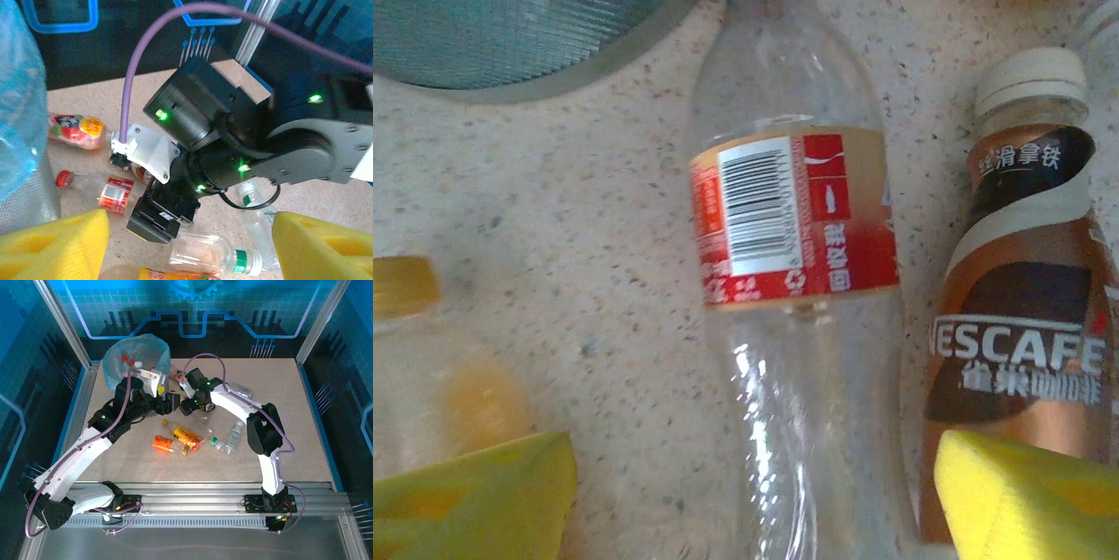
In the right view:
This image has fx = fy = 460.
TCP to the yellow-capped bottle at pixel <410, 350> along tool axis - 8.5 cm
gap fingertips the brown Nescafe bottle at pixel <1019, 338> - 8.0 cm
sideways move to the yellow-capped bottle at pixel <410, 350> - 14.0 cm to the left
